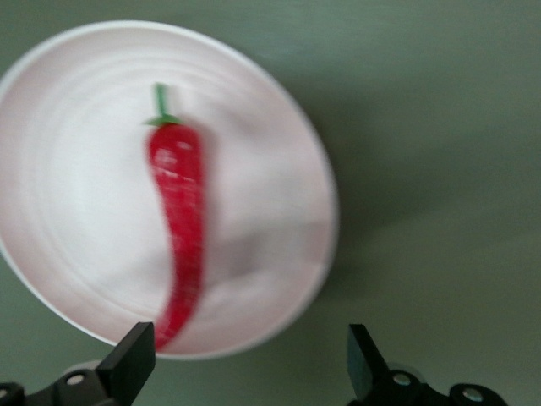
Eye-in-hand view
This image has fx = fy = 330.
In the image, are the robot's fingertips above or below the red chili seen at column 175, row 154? below
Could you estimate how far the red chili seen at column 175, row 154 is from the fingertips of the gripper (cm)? 10
